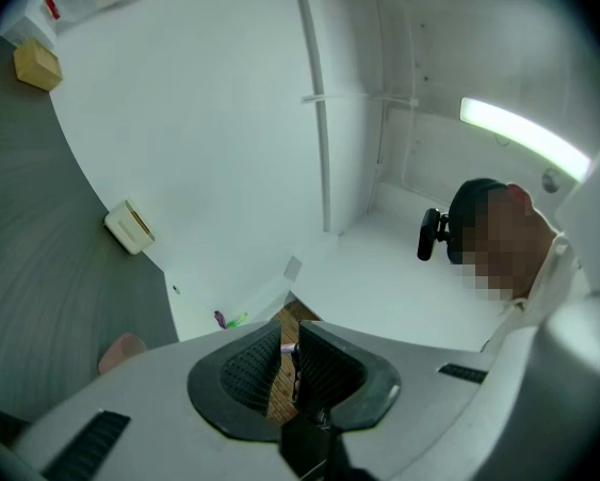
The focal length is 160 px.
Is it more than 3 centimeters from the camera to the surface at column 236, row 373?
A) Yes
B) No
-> A
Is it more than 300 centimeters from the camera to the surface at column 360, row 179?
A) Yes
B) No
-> B
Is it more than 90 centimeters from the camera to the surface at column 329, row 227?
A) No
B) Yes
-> B
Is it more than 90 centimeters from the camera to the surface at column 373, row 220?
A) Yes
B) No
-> A
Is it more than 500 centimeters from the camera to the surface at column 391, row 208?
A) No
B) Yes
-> A
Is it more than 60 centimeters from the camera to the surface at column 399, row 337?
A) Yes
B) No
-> A
